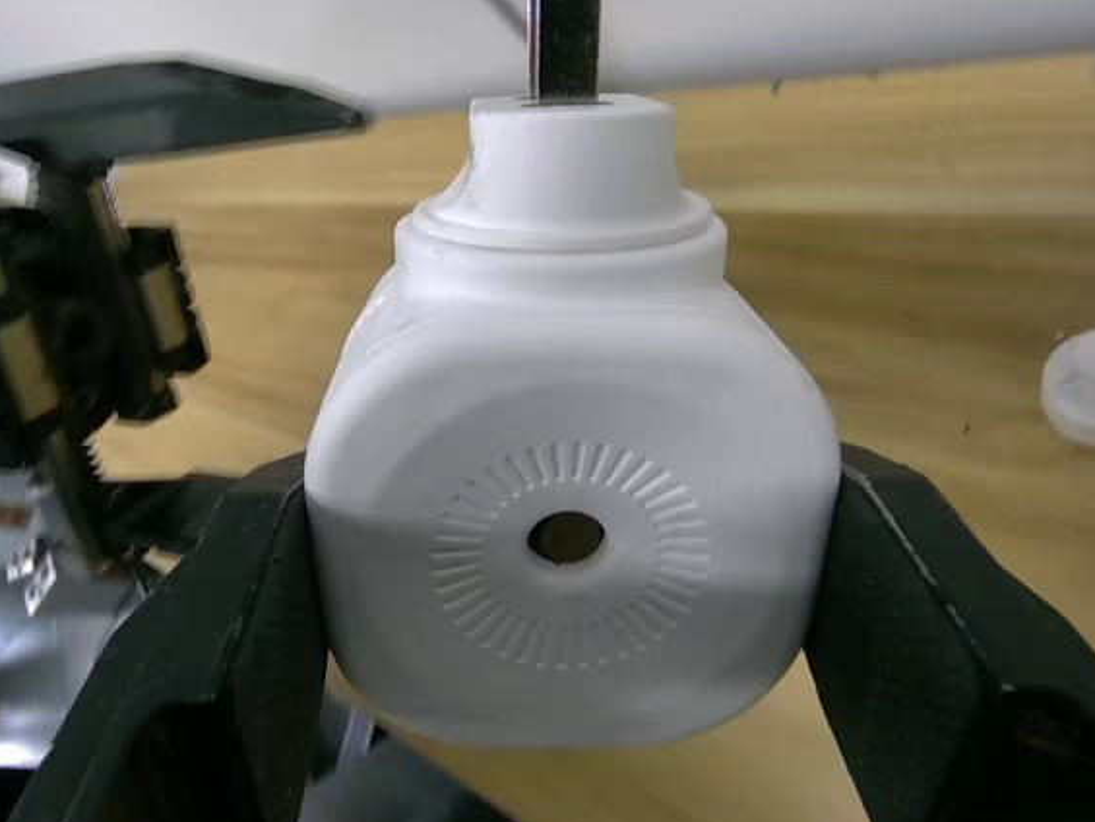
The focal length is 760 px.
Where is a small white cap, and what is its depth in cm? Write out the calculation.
Location: (1084, 386)
Edges: (1075, 334), (1075, 442)
Apparent size = 442 - 334 = 108 px
Actual size ~ 3.1 cm
Distance = focal length * actual size / apparent size = 760 * 3.1 / 108 = 21.8 cm
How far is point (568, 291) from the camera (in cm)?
7.5
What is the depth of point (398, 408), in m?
0.074
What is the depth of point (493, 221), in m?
0.077
